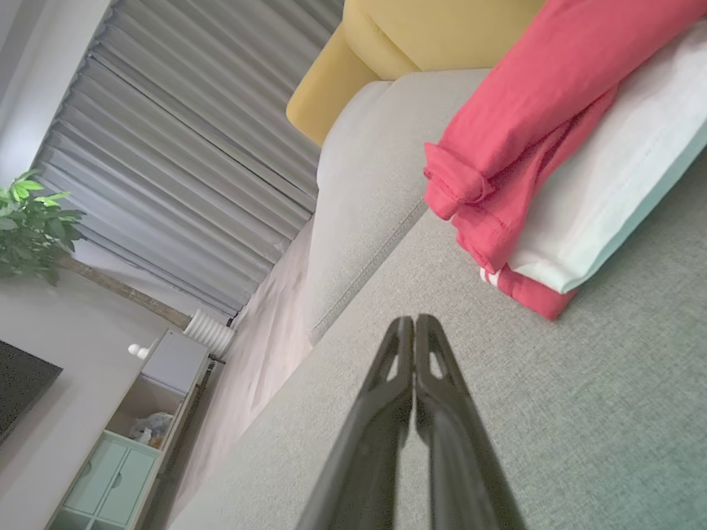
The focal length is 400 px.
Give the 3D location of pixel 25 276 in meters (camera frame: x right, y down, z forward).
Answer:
(-2.362, 0.095, 3.192)

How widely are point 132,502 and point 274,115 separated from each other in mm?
2859

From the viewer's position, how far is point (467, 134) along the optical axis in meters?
0.22

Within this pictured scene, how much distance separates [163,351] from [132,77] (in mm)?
2129

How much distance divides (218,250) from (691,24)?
159.03 inches

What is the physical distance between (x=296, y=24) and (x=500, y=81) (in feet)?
11.65

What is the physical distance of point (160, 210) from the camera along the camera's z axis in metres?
3.81

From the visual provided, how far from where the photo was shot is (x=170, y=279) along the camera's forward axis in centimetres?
405.8

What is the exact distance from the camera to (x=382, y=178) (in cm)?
70.1

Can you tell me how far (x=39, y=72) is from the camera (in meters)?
3.36

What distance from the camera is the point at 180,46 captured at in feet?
10.94

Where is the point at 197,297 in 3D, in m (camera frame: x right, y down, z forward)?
(-1.497, 0.324, 4.135)

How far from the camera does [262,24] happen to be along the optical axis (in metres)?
3.28

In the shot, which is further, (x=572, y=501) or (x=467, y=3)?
(x=467, y=3)

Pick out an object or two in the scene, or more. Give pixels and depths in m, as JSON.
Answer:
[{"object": "garment", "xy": [576, 136], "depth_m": 0.173}, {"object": "plant", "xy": [15, 231], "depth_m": 2.919}]

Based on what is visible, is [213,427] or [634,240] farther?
[213,427]

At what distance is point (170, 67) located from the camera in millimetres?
3383

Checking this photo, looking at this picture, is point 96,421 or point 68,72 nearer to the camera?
point 96,421
